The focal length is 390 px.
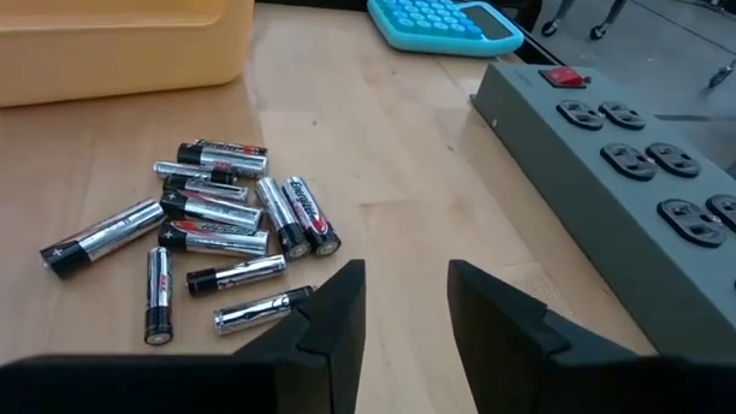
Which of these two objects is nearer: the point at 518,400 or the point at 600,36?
the point at 518,400

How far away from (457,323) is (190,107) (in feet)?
0.79

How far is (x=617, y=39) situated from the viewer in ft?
10.47

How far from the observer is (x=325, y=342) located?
0.203 feet

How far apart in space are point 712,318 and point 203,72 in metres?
0.31

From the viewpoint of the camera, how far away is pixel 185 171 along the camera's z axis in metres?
0.21

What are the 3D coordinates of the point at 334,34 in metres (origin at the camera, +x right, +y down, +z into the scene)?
(-0.033, -0.174, 0.394)

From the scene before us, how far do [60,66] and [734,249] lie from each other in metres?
0.38

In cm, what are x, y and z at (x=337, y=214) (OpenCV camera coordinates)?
(-1.7, 0.4, 22.0)

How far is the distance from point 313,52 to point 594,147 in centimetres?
24.6

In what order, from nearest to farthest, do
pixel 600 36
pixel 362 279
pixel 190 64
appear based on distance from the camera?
pixel 362 279, pixel 190 64, pixel 600 36

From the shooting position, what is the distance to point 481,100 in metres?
0.33

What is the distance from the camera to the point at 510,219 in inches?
9.58

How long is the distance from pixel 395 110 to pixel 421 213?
0.11 meters

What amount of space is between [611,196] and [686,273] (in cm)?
5.2

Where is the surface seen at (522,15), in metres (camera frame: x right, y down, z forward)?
(0.202, -0.250, 0.505)

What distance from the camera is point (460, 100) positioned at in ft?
1.12

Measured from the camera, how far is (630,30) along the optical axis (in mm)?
3451

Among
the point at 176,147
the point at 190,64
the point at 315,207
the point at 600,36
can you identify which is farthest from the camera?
the point at 600,36

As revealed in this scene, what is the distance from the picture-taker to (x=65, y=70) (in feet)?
0.73

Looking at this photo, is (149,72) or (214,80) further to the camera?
(214,80)

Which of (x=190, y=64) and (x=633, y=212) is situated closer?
(x=633, y=212)

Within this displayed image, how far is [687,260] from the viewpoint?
0.18 metres
